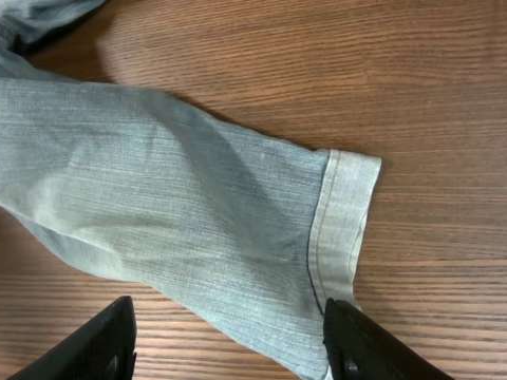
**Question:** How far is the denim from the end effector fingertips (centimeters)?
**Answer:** 14.9 cm.

